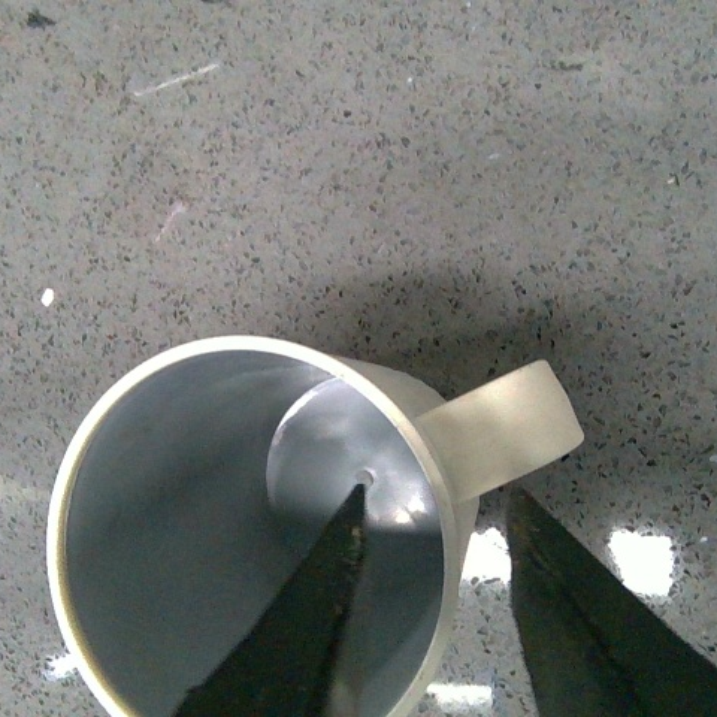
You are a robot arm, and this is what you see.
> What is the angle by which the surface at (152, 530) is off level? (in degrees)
89
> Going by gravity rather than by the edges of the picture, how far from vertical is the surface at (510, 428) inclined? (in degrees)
87
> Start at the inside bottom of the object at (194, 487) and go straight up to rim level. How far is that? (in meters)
0.085
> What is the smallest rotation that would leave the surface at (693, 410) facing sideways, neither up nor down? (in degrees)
90
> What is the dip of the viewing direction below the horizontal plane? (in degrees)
74
